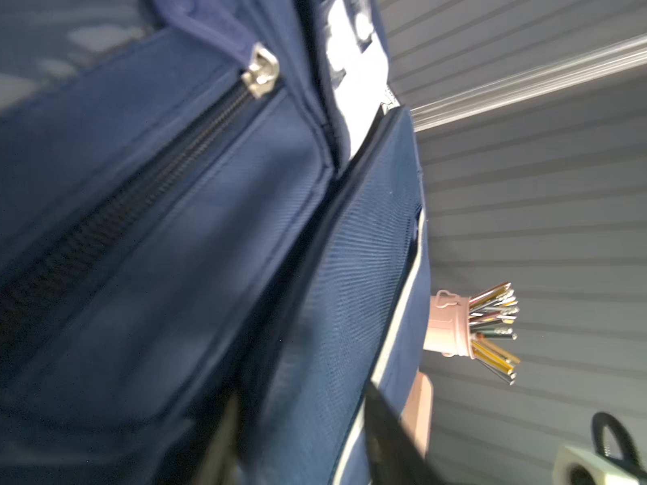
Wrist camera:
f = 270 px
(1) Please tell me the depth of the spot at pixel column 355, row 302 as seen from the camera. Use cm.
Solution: About 11.8cm from the camera.
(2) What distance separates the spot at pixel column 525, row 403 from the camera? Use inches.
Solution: Roughly 21.7in from the viewpoint.
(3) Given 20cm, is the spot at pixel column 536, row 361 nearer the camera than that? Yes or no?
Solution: no
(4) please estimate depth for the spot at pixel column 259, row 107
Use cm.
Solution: About 8.3cm.
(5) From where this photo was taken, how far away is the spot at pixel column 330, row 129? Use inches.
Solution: It's about 4.6in away.
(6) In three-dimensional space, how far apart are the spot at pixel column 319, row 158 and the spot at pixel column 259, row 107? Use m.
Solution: About 0.032m, straight-line.
